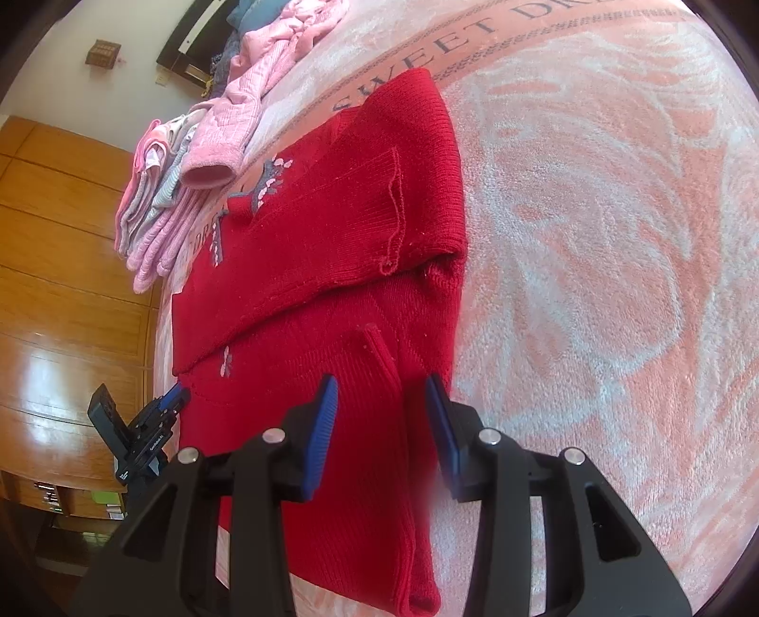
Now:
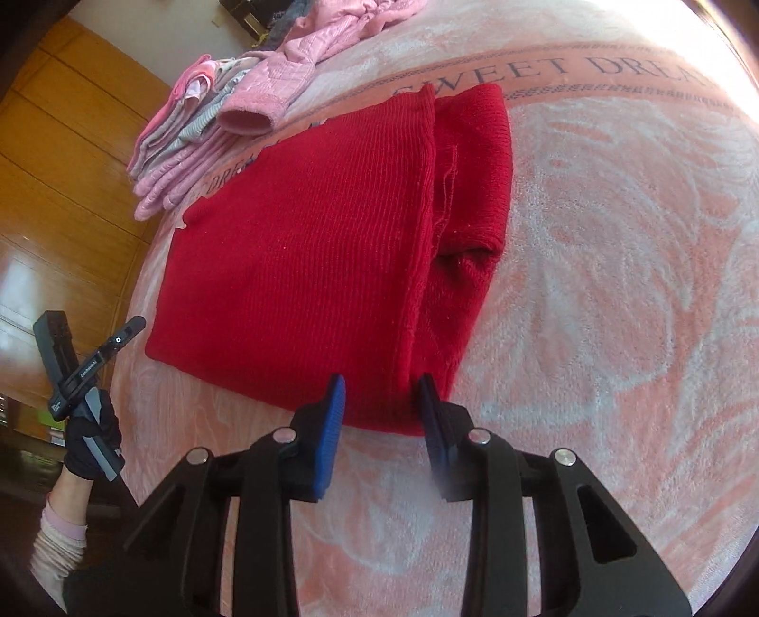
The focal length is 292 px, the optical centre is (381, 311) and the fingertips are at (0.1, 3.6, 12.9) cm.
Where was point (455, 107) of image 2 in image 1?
[387, 105]
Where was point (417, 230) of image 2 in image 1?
[375, 250]
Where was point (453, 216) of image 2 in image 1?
[408, 225]
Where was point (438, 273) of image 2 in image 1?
[408, 289]
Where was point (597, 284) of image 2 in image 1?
[577, 257]
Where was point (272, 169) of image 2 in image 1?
[243, 217]
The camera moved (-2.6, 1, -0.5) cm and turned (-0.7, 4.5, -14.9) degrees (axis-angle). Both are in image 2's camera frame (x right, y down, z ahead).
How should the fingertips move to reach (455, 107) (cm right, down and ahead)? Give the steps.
Match in image 1: (387, 105)
Lens distortion: too large to triangulate
Depth by eye ≈ 16.0 cm
Right of the camera ≈ 5.1 cm
Down from the camera ≈ -14.0 cm
From the fingertips = (right, down, depth) − fingertips = (5.1, -14.0, 16.0) − (0.1, 3.6, 12.9) = (5.0, -17.6, 3.1) cm
Between the fingers? no
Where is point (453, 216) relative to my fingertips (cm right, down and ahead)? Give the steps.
Match in image 1: (408, 225)
Lens distortion: too large to triangulate
Depth by eye ≈ 14.9 cm
Right of the camera ≈ 3.9 cm
Down from the camera ≈ -5.2 cm
From the fingertips = (right, down, depth) − fingertips = (3.9, -5.2, 14.9) − (0.1, 3.6, 12.9) = (3.8, -8.8, 2.0) cm
Between the fingers? no
